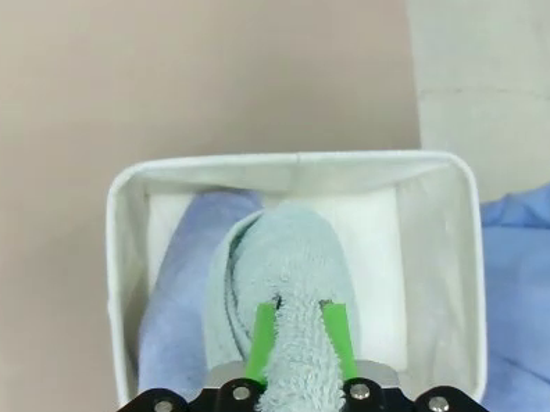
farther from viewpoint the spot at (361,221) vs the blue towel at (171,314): The spot at (361,221).
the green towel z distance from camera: 12 cm.
